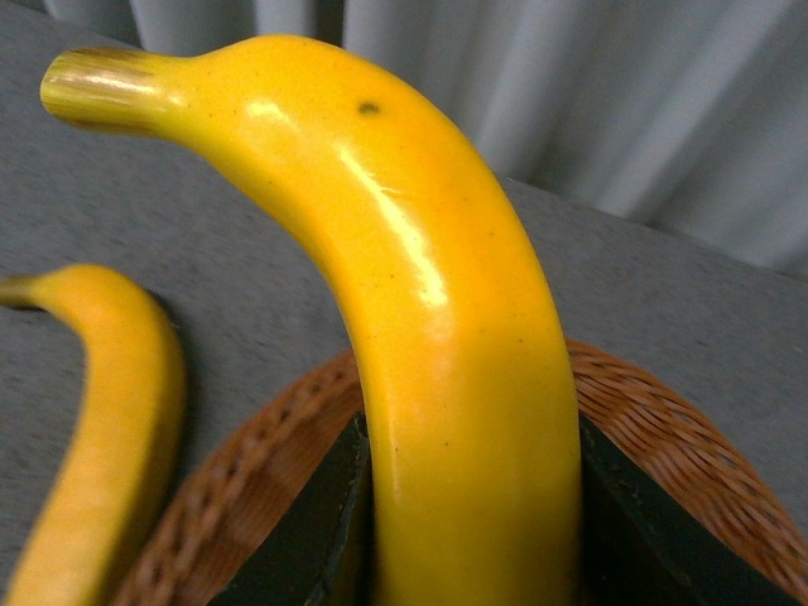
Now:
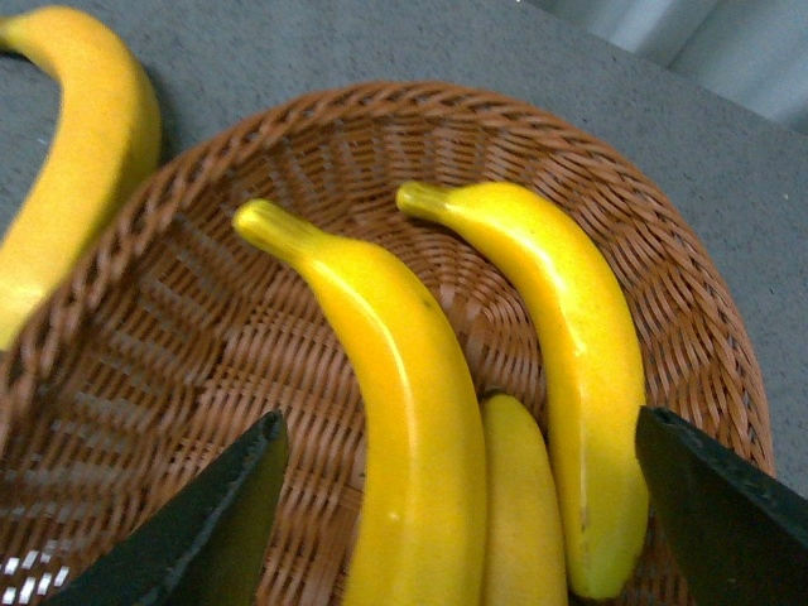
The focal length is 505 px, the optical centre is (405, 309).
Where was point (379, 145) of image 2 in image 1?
hidden
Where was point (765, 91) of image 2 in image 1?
[751, 240]
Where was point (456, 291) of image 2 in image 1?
hidden
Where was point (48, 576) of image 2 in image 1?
out of view
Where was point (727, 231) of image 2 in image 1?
[752, 397]
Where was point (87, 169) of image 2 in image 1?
[117, 453]
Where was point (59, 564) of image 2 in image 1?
out of view
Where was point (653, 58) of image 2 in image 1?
[640, 218]
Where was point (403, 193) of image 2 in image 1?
hidden
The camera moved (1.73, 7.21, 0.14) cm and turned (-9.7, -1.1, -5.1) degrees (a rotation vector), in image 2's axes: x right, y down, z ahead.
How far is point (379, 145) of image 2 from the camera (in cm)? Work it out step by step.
In image 1: hidden, so can't triangulate
Depth ≈ 23.3 cm
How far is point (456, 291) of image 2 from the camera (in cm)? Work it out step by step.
In image 1: hidden, so can't triangulate
Depth ≈ 25.1 cm
